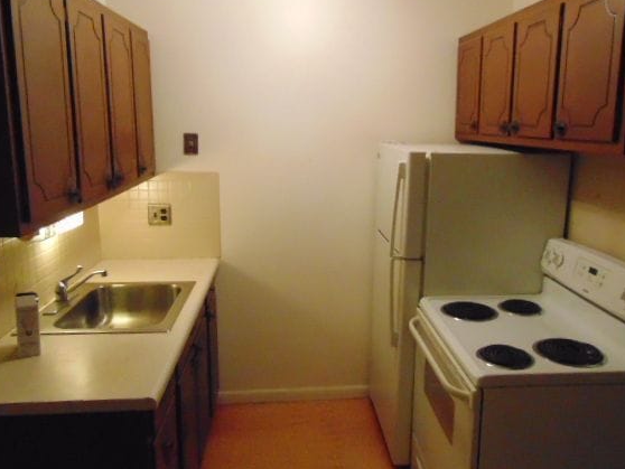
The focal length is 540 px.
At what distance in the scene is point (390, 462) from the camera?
2707 mm

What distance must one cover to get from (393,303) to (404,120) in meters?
1.06

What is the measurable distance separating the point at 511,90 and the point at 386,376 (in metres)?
1.48

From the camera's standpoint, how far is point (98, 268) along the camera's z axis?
2.84 m

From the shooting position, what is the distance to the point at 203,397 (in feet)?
8.16

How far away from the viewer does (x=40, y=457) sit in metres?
1.62

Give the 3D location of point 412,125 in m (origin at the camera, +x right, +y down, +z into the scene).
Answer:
(0.56, -0.61, 2.97)

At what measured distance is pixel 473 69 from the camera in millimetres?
2642

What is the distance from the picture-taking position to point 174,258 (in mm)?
3019

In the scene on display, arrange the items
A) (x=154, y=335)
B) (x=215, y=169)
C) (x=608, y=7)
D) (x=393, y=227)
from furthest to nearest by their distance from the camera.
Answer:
1. (x=215, y=169)
2. (x=393, y=227)
3. (x=154, y=335)
4. (x=608, y=7)

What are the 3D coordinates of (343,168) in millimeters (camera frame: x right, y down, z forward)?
(173, -371, 2997)

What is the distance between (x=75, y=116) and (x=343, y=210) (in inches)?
64.3

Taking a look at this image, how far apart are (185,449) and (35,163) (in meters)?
1.18

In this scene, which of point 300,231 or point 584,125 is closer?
point 584,125

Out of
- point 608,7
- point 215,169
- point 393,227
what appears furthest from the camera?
point 215,169

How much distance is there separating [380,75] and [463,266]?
3.90 feet

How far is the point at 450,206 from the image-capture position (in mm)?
2289

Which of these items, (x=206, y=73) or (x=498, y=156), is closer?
(x=498, y=156)

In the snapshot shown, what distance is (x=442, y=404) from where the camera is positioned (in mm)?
2042

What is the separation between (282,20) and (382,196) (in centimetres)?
107

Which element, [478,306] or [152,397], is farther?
[478,306]

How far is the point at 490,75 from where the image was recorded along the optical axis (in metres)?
2.44

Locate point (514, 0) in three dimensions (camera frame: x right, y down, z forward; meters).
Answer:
(1.09, -1.26, 2.84)
